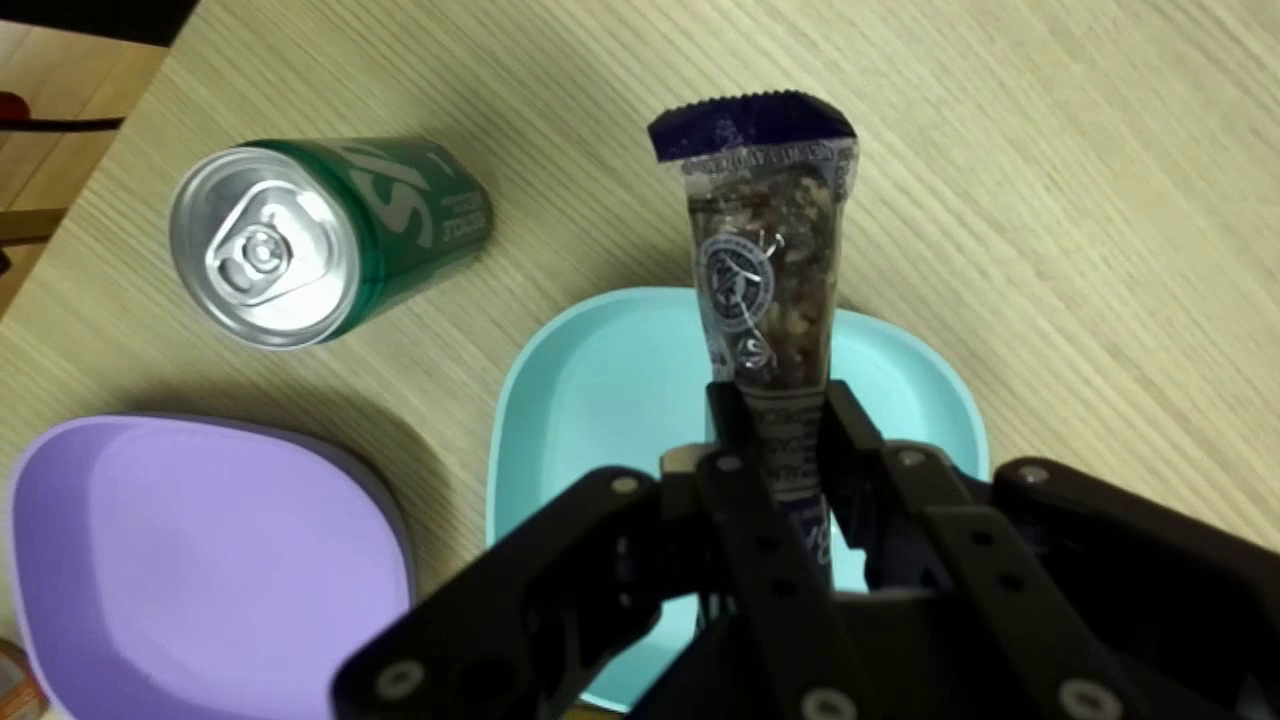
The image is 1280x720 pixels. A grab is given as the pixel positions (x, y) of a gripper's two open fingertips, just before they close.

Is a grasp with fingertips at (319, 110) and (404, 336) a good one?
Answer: Yes

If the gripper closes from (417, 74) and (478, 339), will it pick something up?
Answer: No

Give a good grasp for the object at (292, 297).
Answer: [[286, 105], [363, 360]]

